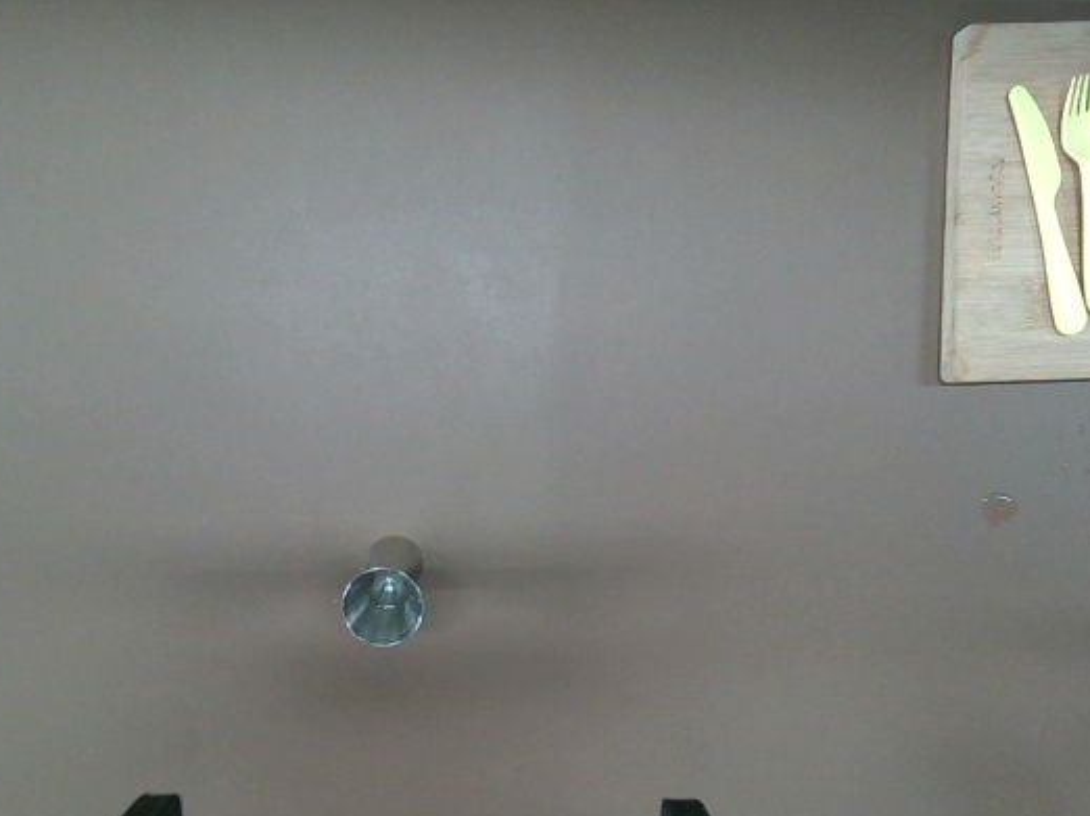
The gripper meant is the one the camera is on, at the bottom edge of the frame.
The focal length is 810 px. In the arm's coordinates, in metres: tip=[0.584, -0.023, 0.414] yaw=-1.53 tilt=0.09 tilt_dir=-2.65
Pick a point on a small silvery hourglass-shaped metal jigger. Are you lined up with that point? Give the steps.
Small silvery hourglass-shaped metal jigger: pixel (383, 600)
Where the gripper would land: (438, 495)
Offset right in the picture ≈ -0.035 m
Offset up in the picture ≈ -0.048 m
Picture right, in the arm's axes = (cos(yaw), sin(yaw)) = (cos(-1.53), sin(-1.53)) = (0.041, -0.999)
Picture up, in the arm's axes = (-sin(yaw), cos(yaw)) = (0.999, 0.041)
Move = offset right × picture right + offset up × picture up = -0.035 × (0.041, -0.999) + (-0.048) × (0.999, 0.041) = (-0.049, 0.033) m
Goal = tip + move = (0.584, -0.023) + (-0.049, 0.033) = (0.535, 0.010) m
Length of the move = √((-0.049)² + 0.033²) = 0.059 m
Lined up (within 0.02 m)? 0.059 ≥ 0.02, so no
